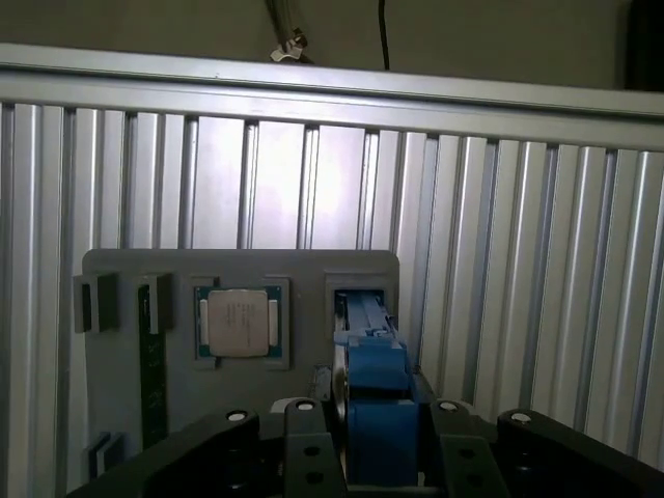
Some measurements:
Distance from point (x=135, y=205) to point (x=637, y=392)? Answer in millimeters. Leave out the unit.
366
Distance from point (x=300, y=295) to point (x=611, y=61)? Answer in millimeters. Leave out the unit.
1160
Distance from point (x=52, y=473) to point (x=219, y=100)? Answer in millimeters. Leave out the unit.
279
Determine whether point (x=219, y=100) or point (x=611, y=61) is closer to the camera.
point (x=219, y=100)
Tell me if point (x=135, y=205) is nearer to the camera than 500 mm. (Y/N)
Y
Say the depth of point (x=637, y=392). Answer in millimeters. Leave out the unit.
284
